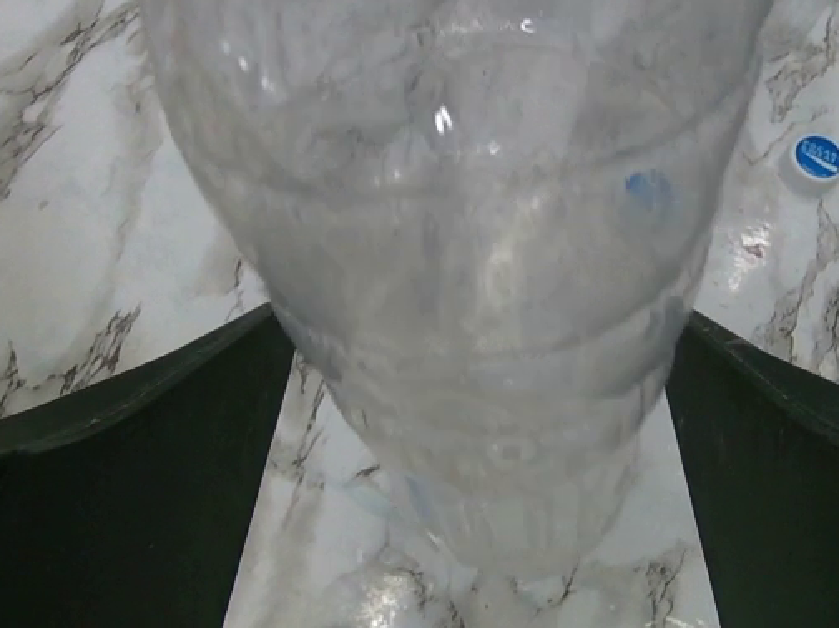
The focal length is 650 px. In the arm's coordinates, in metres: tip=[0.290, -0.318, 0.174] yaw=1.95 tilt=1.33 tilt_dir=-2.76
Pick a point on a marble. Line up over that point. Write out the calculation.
Marble: at (100, 261)
Spot straight below the gripper: (489, 434)
Offset right in the image ≈ -0.191 m
Offset up in the image ≈ 0.080 m
Image right, in the arm's axes = (cos(yaw), sin(yaw)) = (cos(1.95), sin(1.95)) = (-0.370, 0.929)
Image up, in the arm's axes = (-sin(yaw), cos(yaw)) = (-0.929, -0.370)
Move = offset right × image right + offset up × image up = -0.191 × (-0.370, 0.929) + 0.080 × (-0.929, -0.370) = (-0.004, -0.207) m
Target = tip + move = (0.290, -0.318) + (-0.004, -0.207) = (0.286, -0.525) m
Length of the move = √((-0.004)² + (-0.207)²) = 0.207 m
Lined up before moving (within 0.02 m)? 0.207 ≥ 0.02, so no
